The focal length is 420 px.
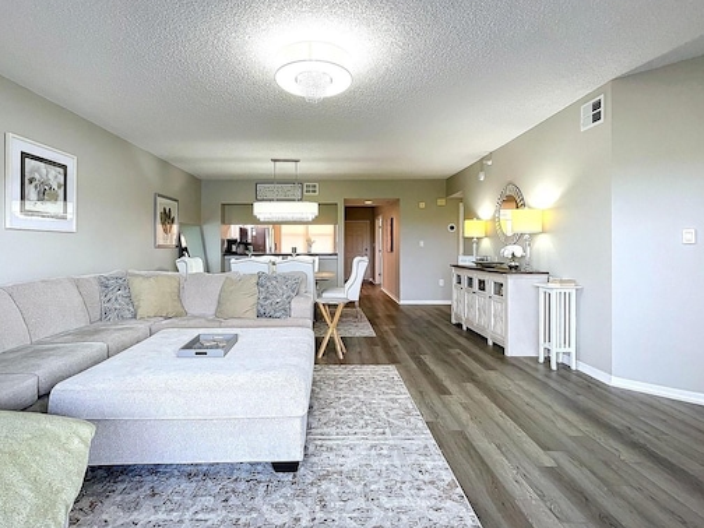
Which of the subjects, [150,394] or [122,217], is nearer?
[150,394]

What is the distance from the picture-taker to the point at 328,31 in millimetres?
2429

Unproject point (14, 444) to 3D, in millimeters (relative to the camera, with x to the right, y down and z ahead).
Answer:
(-1068, 568, 1323)

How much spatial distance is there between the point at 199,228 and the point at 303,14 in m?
6.63

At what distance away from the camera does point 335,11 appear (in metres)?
2.22

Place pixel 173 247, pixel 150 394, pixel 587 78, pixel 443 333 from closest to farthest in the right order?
pixel 150 394 → pixel 587 78 → pixel 443 333 → pixel 173 247

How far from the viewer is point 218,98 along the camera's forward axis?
11.7ft

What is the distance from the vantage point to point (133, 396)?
1.98m

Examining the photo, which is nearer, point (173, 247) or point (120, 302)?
point (120, 302)

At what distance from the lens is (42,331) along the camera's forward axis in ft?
9.72

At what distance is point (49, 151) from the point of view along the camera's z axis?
3.58 metres

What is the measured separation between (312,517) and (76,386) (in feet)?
4.08

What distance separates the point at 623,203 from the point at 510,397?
177cm

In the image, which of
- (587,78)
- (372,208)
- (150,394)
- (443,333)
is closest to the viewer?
(150,394)

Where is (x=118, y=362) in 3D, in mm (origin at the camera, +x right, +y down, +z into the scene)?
(-1298, 539, 2316)

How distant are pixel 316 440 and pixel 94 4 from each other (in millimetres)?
2667

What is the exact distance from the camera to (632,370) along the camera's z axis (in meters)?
3.44

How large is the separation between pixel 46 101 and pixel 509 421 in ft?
14.7

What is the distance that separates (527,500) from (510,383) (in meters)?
1.70

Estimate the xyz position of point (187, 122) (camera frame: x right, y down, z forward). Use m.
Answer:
(-1.73, -1.50, 4.29)

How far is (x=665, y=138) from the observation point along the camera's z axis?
128 inches

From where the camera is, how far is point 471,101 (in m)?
3.74

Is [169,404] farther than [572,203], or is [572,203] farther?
[572,203]
